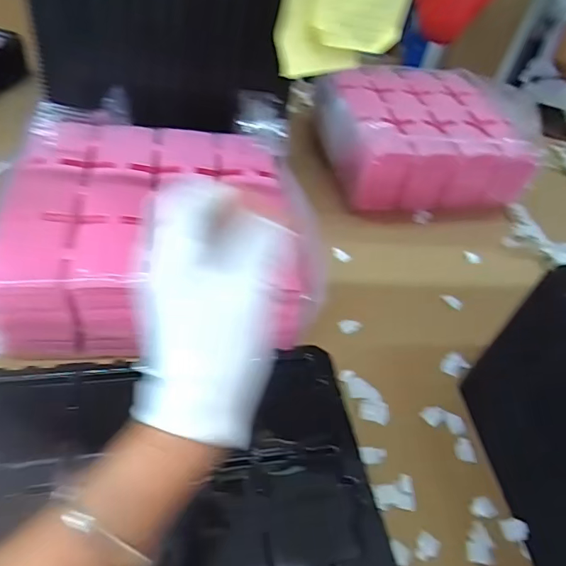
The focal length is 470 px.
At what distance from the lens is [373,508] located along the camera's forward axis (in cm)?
41.2

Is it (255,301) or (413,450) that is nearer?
(255,301)

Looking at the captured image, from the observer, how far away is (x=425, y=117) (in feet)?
2.440

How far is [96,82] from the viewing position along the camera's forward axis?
59.9cm

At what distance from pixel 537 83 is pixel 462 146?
0.604 metres

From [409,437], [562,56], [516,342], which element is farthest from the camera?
[562,56]

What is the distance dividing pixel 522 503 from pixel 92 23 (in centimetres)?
71.9

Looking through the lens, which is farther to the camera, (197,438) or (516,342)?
(516,342)

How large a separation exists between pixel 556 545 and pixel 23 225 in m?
0.582

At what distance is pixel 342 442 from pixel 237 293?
0.275 metres

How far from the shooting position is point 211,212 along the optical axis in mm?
245

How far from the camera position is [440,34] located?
1.455 metres

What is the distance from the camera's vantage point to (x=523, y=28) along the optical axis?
1.493m

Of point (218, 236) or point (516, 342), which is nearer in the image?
point (218, 236)

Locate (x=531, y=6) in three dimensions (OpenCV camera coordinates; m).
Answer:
(0.767, -0.853, 1.439)

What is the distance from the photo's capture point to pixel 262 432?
0.456 meters

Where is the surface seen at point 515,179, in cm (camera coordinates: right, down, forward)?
(36.1, -16.0, 72.3)

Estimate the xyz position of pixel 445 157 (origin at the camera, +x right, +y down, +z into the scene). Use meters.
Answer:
(0.238, -0.184, 0.686)

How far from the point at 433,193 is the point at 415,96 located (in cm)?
17.7

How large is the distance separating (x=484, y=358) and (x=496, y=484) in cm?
13.1

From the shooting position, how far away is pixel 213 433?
0.233 metres

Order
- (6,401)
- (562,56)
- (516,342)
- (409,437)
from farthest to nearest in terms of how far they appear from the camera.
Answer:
(562,56), (409,437), (516,342), (6,401)

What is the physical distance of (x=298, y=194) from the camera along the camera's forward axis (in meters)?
0.576
